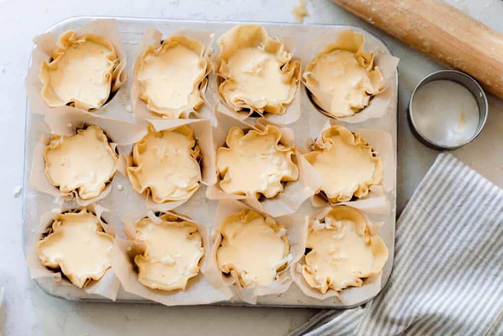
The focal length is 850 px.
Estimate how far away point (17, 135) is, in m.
0.829
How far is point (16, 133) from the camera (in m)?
0.829
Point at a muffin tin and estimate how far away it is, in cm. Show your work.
Position in the image: (198, 200)
Edge pixels: (24, 170), (394, 135)
Size in the image = sqrt((394 - 24)^2 + (170 - 135)^2) = 372 px
Actual size ≈ 34.7 cm
Distance from the camera = focal length * actual size / size in the image = 850 * 34.7 / 372 = 79.3 cm
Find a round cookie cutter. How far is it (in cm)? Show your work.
Position in the image: (464, 83)
Edge pixels: (419, 139), (474, 80)
Size in the image = sqrt((474 - 419)^2 + (139 - 80)^2) = 81 px
Actual size ≈ 7.9 cm
Distance from the camera = focal length * actual size / size in the image = 850 * 7.9 / 81 = 82.9 cm
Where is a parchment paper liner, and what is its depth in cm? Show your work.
Position in the image: (195, 285)
Edge pixels: (114, 244), (230, 297)
Size in the image = sqrt((230 - 114)^2 + (297 - 244)^2) = 128 px
Actual size ≈ 11.7 cm
Distance from the camera = focal length * actual size / size in the image = 850 * 11.7 / 128 = 77.7 cm
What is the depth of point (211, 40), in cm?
78.6
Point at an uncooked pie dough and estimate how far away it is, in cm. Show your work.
Position in the image: (256, 71)
Edge pixels: (230, 30), (283, 113)
Size in the image = sqrt((283 - 230)^2 + (113 - 30)^2) = 98 px
Actual size ≈ 9.2 cm
Distance from the camera = focal length * actual size / size in the image = 850 * 9.2 / 98 = 79.8 cm
